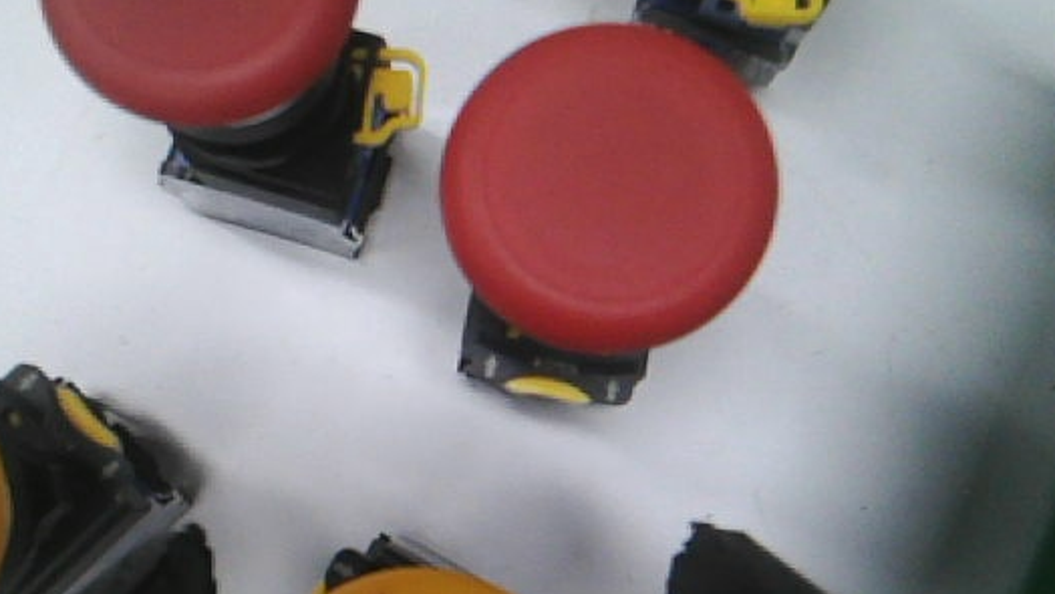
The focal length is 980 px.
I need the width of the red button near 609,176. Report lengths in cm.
about 3.7 centimetres
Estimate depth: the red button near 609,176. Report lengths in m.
about 0.110 metres
